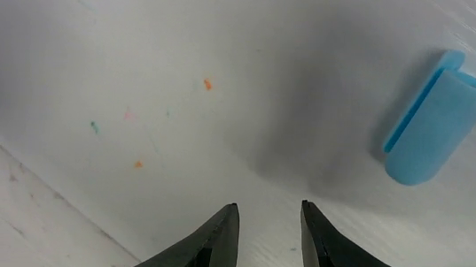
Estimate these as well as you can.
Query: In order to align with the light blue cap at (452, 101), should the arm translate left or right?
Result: right
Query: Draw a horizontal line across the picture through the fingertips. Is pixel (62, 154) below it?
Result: no
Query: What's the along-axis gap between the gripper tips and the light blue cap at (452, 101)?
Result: around 1.0cm
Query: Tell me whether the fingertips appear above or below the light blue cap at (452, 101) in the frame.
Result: below
